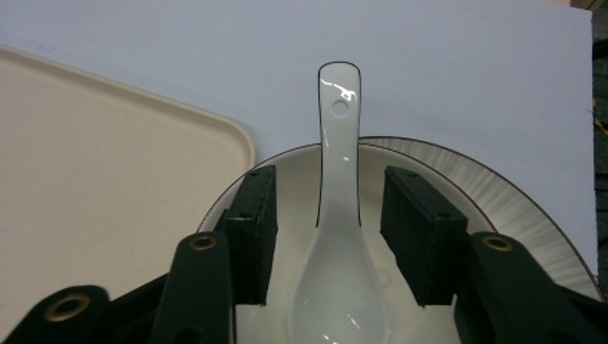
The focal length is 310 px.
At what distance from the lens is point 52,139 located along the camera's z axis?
218 millimetres

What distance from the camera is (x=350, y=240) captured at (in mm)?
134

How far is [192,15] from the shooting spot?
283 mm

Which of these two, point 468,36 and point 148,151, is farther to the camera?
point 468,36

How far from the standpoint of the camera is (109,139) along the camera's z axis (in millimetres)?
217

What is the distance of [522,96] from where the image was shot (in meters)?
0.228

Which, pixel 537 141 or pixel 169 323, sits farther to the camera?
pixel 537 141

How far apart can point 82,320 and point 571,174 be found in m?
0.256

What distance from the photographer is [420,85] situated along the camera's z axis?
9.28 inches

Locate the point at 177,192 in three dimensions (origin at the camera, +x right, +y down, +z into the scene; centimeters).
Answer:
(-8.0, 1.3, 19.6)

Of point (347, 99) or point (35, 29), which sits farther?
point (35, 29)

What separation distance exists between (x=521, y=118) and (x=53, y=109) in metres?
0.341

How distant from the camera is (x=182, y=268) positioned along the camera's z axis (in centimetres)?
6.1

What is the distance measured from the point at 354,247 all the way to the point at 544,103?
19.5 cm

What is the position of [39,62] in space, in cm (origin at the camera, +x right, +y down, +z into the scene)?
(-20.9, -8.7, 24.5)

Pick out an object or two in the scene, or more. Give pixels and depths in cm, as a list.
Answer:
- white bowl [301,188]: 13.5 cm
- round plate [504,194]: 16.4 cm
- shiny white spoon [337,215]: 13.2 cm

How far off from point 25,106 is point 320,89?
241 millimetres

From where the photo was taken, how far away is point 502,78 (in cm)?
23.7
